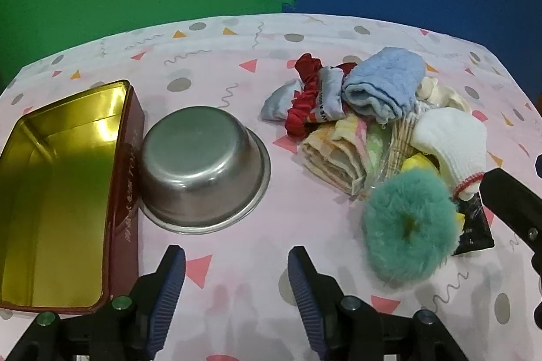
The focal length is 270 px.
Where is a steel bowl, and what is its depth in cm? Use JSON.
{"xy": [199, 169], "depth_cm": 19.9}
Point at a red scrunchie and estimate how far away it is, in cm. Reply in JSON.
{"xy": [303, 99], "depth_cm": 25.0}
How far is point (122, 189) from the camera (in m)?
0.20
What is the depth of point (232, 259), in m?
0.20
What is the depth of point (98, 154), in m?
0.27
